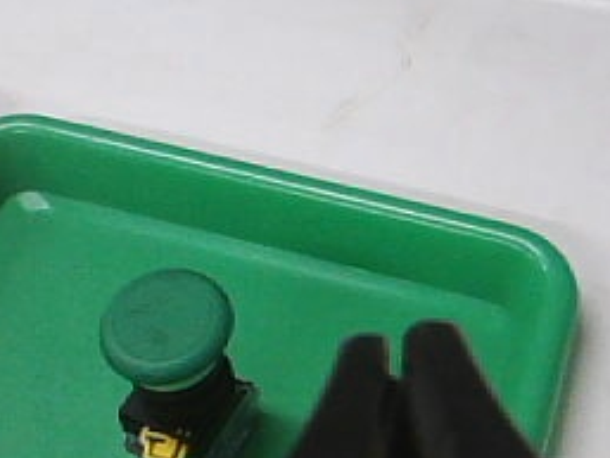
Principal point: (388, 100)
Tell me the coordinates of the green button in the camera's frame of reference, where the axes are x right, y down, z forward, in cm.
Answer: (-6.4, 6.6, 34.0)
